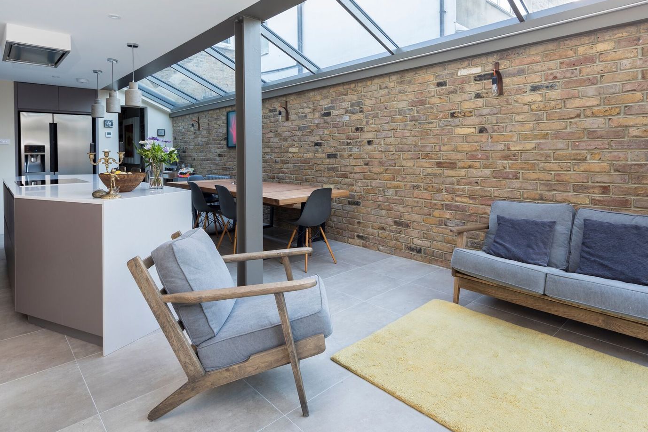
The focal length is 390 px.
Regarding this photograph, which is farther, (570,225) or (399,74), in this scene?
(399,74)

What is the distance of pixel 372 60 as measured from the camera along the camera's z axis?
4.62 metres

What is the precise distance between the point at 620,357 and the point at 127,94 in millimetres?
4834

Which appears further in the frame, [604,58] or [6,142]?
[6,142]

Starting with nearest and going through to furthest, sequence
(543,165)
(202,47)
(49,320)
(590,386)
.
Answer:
(590,386), (49,320), (543,165), (202,47)

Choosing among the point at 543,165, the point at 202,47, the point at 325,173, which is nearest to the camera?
the point at 543,165

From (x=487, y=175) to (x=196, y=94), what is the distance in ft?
20.9

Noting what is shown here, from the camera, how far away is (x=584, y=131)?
10.2 feet

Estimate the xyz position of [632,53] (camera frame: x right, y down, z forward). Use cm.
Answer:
(233, -122, 286)

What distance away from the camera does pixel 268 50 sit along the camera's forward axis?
18.5 ft

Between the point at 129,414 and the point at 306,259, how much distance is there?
241 centimetres

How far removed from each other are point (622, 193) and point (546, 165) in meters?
0.61

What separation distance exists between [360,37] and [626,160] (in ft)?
10.0

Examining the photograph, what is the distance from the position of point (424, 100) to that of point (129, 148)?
7.23 meters

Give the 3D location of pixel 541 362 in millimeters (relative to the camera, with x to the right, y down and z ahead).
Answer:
(1304, 879, 2264)

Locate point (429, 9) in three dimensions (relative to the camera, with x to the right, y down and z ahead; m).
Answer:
(1.08, -2.11, 3.93)

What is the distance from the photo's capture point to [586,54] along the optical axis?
10.1 feet

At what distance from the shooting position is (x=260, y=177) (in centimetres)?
330

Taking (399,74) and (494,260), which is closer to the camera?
(494,260)

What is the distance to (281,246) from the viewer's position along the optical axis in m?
5.12

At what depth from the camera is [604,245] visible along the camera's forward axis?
8.72 feet

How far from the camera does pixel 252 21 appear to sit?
3.27m

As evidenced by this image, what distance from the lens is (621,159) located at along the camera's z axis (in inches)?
116
